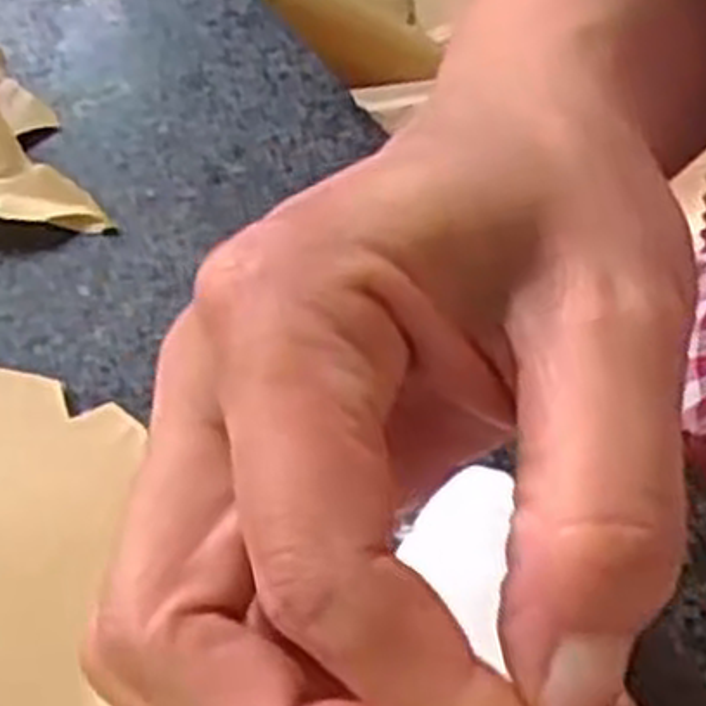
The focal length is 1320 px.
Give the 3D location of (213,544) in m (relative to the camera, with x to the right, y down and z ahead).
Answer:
(-0.020, 0.027, 0.188)

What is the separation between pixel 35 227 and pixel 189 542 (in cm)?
18.2

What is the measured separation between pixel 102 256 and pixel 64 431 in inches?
2.15

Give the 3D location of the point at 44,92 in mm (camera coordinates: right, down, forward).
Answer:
(-89, -75, 377)

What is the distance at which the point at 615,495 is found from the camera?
17.9 centimetres

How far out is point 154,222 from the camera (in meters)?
0.355

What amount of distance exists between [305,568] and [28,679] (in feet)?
0.453

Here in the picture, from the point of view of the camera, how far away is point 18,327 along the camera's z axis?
0.337 metres

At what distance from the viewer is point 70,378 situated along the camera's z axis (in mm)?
329

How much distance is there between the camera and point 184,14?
0.395 m

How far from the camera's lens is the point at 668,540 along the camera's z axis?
18.0cm

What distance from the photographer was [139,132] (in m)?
0.371

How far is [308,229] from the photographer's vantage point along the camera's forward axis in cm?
18.9

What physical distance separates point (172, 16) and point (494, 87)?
195mm

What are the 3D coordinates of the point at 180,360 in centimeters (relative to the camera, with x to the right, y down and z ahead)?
(-2.6, 0.1, 20.1)

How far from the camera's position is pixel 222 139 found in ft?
1.214

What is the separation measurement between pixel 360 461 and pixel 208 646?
33 millimetres

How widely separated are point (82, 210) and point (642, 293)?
0.196 metres
